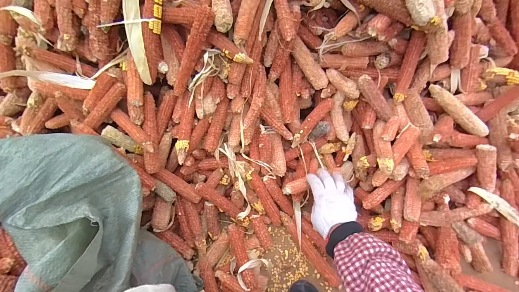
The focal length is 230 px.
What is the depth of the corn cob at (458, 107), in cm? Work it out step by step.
Endpoints: (430, 84), (485, 136)
Physical size ~ 16.8 cm
Size in pixels = sqrt((485 - 430)**2 + (136 - 84)**2) = 76 px
Distance from the camera = focal length * physical size / size in pixels = 230 * 16.8 / 76 = 50.8 cm
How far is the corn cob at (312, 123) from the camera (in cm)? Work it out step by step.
Endpoints: (331, 98), (291, 146)
Physical size ~ 14.8 cm
Size in pixels = sqrt((331 - 291)**2 + (146 - 98)**2) = 62 px
Distance from the camera = focal length * physical size / size in pixels = 230 * 14.8 / 62 = 54.9 cm
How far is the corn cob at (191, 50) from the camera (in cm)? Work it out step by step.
Endpoints: (206, 5), (179, 96)
Physical size ~ 18.7 cm
Size in pixels = sqrt((206 - 179)**2 + (96 - 5)**2) = 95 px
Distance from the camera = focal length * physical size / size in pixels = 230 * 18.7 / 95 = 45.3 cm
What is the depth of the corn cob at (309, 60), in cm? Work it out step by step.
Endpoints: (293, 40), (326, 87)
Physical size ~ 13.1 cm
Size in pixels = sqrt((326 - 293)**2 + (87 - 40)**2) = 57 px
Distance from the camera = focal length * physical size / size in pixels = 230 * 13.1 / 57 = 52.9 cm
